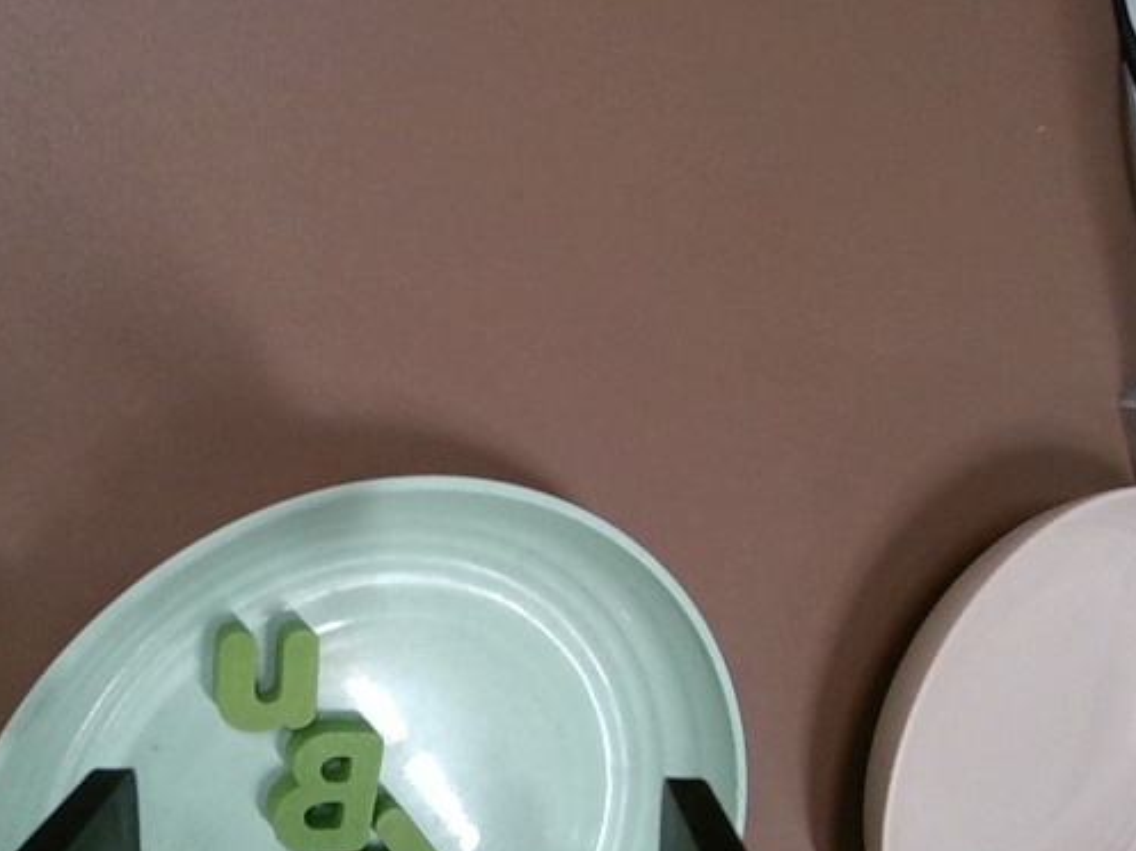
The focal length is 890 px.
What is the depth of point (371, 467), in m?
0.218
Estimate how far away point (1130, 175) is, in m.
0.316
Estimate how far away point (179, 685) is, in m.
0.201
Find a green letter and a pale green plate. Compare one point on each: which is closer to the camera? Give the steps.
Green letter: pixel (291, 703), depth ≈ 20.6 cm
Pale green plate: pixel (533, 673), depth ≈ 23.8 cm
Depths: 20.6 < 23.8
Answer: green letter
